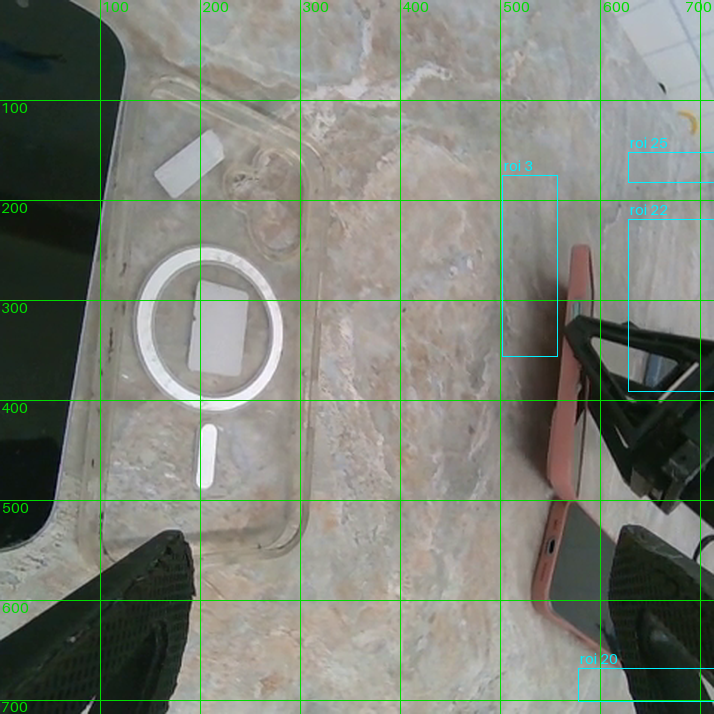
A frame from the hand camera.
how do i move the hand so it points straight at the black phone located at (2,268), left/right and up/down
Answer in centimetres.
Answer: 9.9 to the left, 2.7 up
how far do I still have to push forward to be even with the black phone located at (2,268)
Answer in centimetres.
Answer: 6.8
